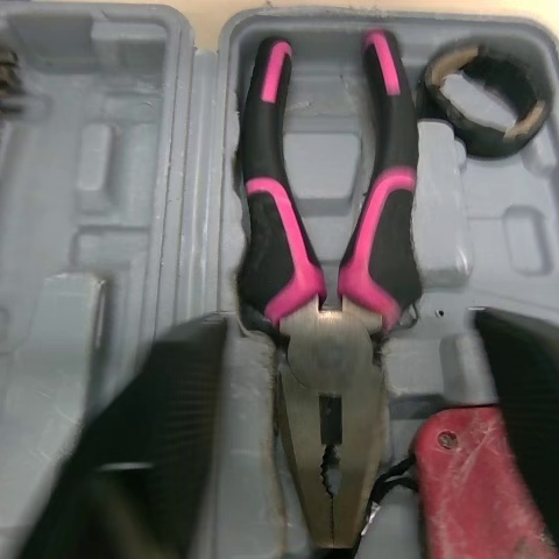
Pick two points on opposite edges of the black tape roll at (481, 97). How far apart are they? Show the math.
True span ≈ 4.3 cm
Edge pixels: (429, 63), (534, 133)
Span in pixels = √((534 - 429)² + (133 - 63)²) = 126 px
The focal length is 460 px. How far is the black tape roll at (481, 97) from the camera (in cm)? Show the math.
Depth = focal length · true span / span in pixels = 460 · 4.3 / 126 = 15.7 cm
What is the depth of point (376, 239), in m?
0.122
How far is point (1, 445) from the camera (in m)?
0.106
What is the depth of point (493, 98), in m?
0.162
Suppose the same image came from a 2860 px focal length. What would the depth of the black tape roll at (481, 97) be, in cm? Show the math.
Depth = focal length · true span / span in pixels = 2860 · 4.3 / 126 = 97.6 cm
